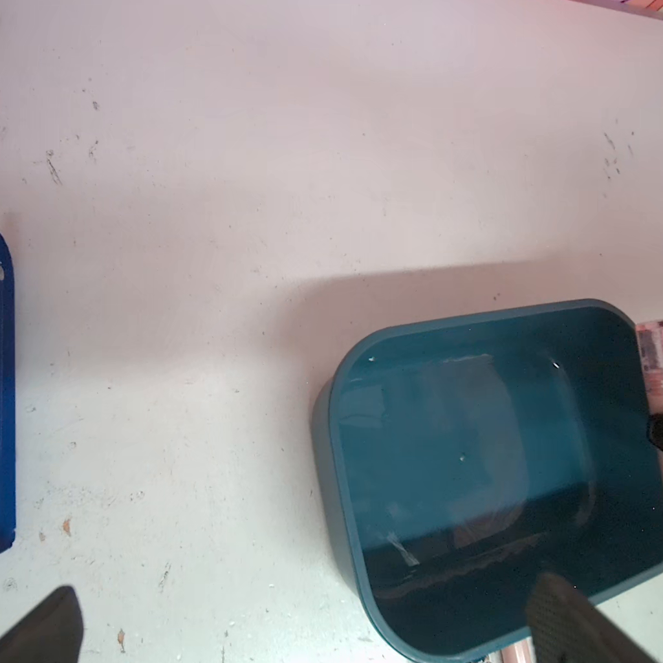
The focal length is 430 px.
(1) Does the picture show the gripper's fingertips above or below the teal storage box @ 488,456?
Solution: below
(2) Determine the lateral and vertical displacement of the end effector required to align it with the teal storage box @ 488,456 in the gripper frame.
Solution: right by 14.5 centimeters / down by 11.0 centimeters
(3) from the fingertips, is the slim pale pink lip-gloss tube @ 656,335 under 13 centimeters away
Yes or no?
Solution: no
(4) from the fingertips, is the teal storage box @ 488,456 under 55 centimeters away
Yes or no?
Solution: yes
